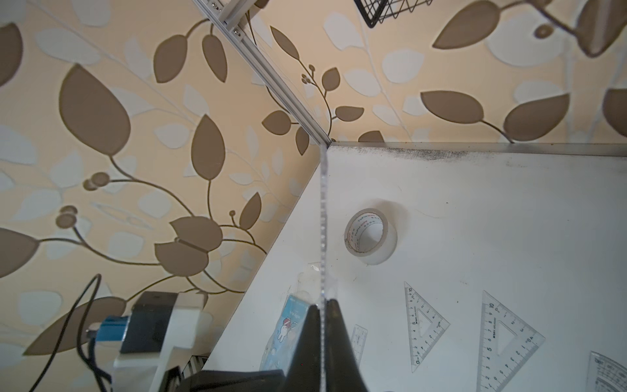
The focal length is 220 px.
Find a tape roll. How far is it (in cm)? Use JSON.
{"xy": [369, 233], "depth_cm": 47.6}
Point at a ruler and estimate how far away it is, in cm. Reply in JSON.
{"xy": [510, 340], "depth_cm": 27.3}
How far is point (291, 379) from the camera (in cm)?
6.1
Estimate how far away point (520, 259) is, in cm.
30.4
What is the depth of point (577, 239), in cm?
28.0
